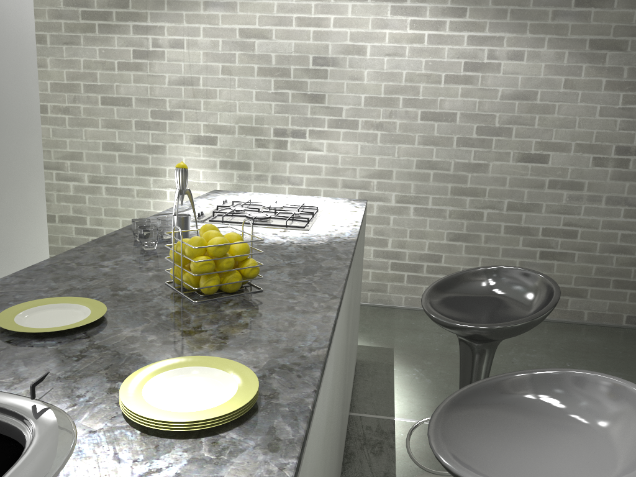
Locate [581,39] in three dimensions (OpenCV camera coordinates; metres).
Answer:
(1.78, -1.35, 3.73)

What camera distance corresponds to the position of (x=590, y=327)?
4067mm

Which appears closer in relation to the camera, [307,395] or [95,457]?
[95,457]

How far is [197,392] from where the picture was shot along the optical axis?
89 centimetres

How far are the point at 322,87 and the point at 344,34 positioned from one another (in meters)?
0.39

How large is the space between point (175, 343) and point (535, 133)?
3465 millimetres

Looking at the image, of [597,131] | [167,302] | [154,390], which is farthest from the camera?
[597,131]

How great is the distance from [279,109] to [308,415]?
3.46 m

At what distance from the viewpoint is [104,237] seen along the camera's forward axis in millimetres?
1954

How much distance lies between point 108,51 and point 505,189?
3127mm

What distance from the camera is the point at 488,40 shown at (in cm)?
380

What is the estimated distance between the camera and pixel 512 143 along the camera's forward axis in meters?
3.93

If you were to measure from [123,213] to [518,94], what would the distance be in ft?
10.2

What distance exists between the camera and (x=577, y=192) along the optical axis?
3942 mm

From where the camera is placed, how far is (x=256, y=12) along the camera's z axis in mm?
3955

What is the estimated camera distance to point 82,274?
59.8 inches

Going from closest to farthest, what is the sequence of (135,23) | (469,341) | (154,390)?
(154,390)
(469,341)
(135,23)

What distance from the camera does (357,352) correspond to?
3.45m

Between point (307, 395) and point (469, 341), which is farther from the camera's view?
point (469, 341)

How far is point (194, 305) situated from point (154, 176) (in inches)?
126

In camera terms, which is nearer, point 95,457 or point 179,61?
point 95,457

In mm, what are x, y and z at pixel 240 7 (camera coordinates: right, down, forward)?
(-556, -1664, 3961)

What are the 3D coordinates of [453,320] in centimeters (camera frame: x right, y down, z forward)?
(43, 26, 177)
